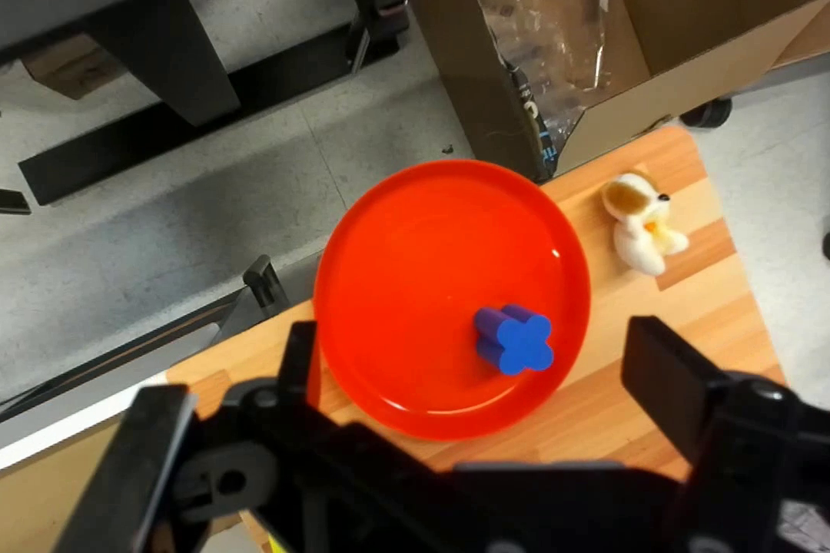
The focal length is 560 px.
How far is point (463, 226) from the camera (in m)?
0.377
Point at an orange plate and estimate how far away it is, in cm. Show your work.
Pixel: (452, 243)
Opposite edges: (434, 162), (470, 437)
Size in pixels = √((470 - 434)² + (437 - 162)²) = 277 px
True size ≈ 18.4 cm
Distance = focal length · true size / size in pixels = 560 · 18.4 / 277 = 37.2 cm
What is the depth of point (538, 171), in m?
0.608
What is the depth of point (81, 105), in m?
0.889
